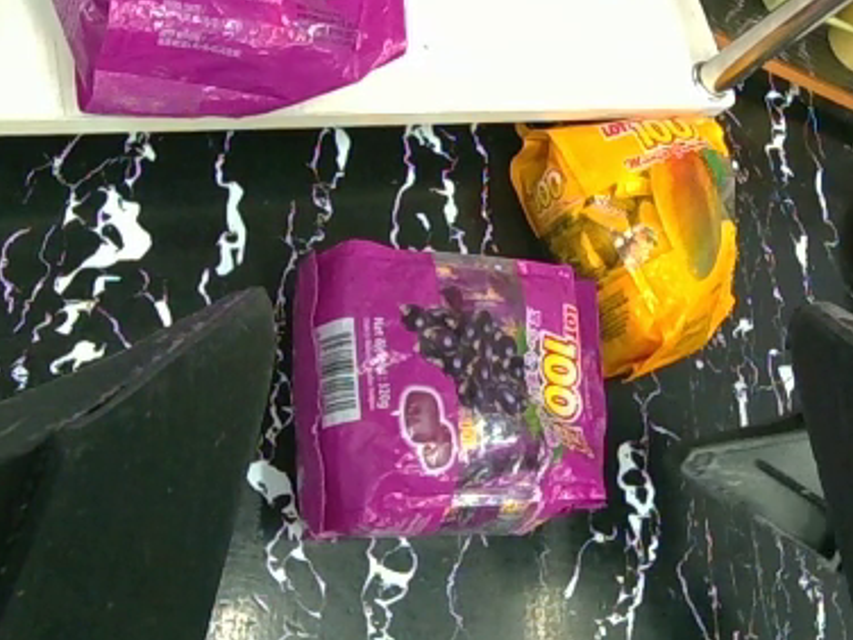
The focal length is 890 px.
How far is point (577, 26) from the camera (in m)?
0.559
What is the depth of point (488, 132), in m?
0.573
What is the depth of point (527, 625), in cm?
45.9
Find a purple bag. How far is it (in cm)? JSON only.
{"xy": [445, 368], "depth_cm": 41.7}
